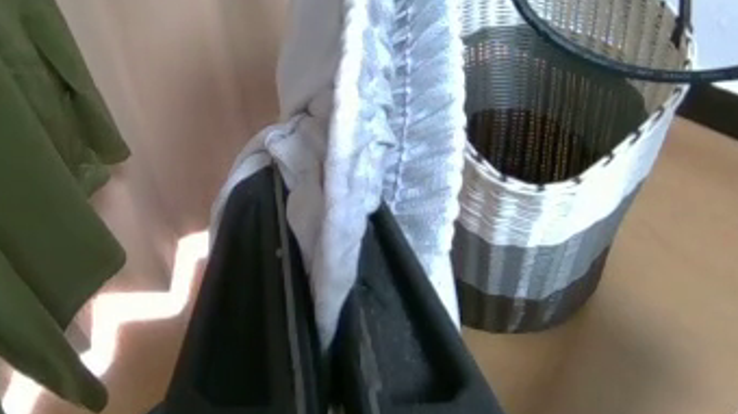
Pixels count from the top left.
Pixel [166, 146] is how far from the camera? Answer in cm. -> 95.3
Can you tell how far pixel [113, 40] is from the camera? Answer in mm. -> 808
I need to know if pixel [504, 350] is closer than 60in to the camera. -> yes
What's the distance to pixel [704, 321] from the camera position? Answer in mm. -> 1222
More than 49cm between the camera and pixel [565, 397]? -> yes
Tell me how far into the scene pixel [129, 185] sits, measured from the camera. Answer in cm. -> 94.0
